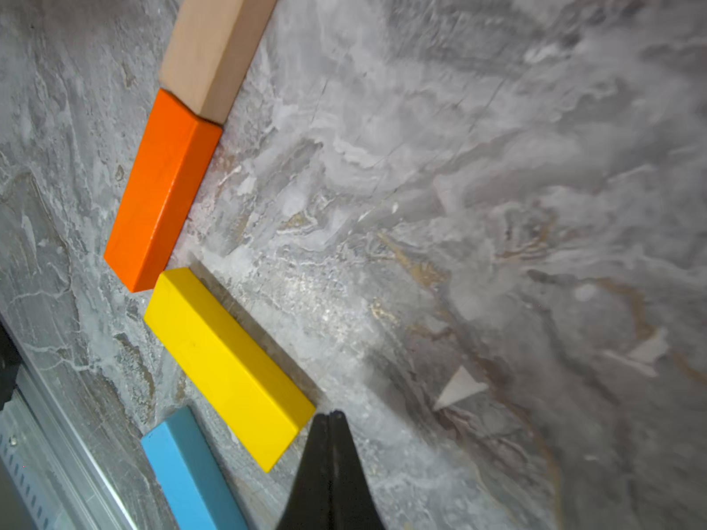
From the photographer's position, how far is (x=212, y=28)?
0.106 meters

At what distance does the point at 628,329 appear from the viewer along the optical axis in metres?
0.087

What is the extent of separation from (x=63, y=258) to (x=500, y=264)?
0.847ft

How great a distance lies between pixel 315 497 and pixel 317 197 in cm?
8.8

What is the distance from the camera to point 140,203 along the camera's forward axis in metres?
0.131

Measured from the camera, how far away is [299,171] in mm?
116

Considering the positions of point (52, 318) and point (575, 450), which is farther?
point (52, 318)

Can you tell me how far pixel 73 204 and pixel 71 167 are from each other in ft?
0.070

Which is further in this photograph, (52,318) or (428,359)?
(52,318)

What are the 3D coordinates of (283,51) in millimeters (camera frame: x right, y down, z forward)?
(-28, -78, 113)

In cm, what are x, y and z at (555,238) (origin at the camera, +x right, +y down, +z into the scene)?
(5.8, -0.7, 9.0)

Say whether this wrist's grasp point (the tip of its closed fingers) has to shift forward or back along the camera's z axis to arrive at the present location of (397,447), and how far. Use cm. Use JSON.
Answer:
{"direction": "forward", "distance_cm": 1.9}

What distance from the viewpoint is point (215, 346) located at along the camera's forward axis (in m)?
0.121

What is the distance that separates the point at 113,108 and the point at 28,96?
0.095 meters

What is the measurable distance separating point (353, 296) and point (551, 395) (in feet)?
0.223

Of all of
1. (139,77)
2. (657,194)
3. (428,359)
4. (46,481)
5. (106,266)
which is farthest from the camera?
(46,481)

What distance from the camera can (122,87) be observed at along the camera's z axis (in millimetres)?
147

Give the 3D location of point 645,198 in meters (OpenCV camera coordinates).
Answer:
(0.075, -0.016, 0.082)

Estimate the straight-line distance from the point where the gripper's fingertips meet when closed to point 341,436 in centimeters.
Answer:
1.7

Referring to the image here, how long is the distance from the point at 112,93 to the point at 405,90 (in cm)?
16.0

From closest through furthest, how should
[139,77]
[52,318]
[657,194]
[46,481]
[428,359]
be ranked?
[657,194]
[428,359]
[139,77]
[52,318]
[46,481]

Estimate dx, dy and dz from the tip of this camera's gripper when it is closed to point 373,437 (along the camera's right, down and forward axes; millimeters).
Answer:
(14, 13, 22)

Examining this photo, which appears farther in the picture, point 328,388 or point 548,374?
point 328,388

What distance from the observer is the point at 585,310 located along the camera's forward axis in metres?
0.090

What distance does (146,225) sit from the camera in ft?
0.427

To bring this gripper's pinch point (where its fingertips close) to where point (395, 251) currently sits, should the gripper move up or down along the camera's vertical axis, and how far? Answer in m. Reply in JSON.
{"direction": "up", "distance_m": 0.054}

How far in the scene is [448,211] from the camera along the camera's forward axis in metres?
0.099
